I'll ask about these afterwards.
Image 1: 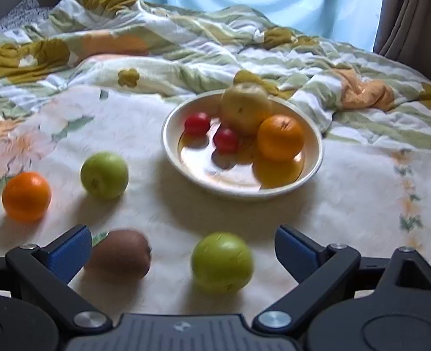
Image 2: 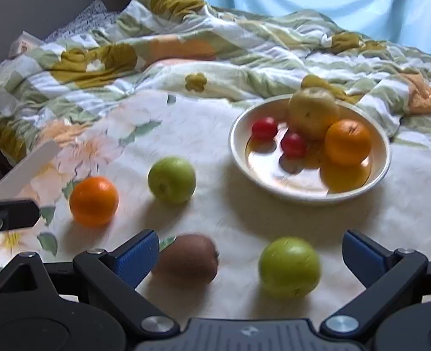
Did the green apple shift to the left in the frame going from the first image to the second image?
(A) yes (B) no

B

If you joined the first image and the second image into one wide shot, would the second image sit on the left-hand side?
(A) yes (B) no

A

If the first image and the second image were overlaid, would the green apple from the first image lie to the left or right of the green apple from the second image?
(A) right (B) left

B

